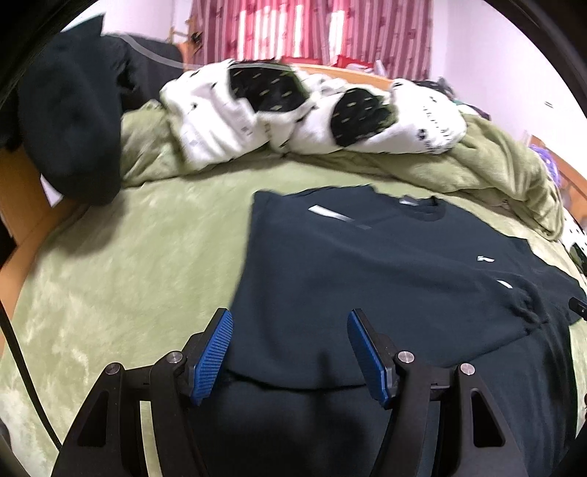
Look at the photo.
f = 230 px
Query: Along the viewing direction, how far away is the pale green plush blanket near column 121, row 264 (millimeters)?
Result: 235
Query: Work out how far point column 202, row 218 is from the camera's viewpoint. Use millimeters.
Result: 313
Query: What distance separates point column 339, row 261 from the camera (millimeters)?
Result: 225
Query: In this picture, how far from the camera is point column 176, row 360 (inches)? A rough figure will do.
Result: 3
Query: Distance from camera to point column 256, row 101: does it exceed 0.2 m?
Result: Yes.
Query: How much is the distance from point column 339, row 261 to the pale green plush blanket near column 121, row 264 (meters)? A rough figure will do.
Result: 0.27
